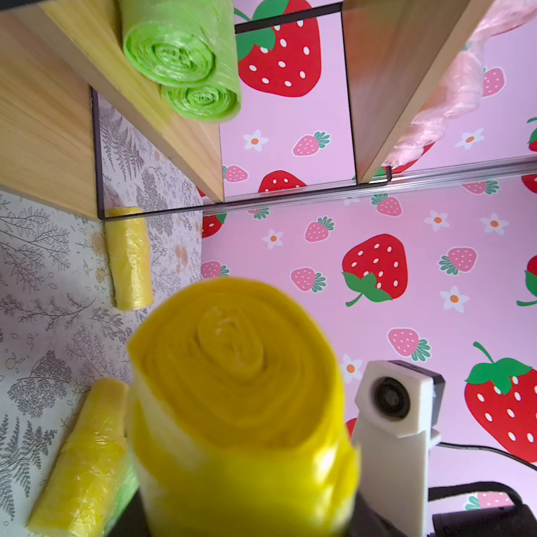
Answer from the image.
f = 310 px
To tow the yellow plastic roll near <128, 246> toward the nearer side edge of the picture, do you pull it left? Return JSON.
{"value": "yes"}
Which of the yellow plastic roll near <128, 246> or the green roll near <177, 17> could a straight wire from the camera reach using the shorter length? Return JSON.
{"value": "the green roll"}
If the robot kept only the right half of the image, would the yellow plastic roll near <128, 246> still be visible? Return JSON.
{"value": "no"}
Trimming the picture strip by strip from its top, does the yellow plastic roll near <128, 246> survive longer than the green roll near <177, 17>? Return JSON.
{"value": "yes"}
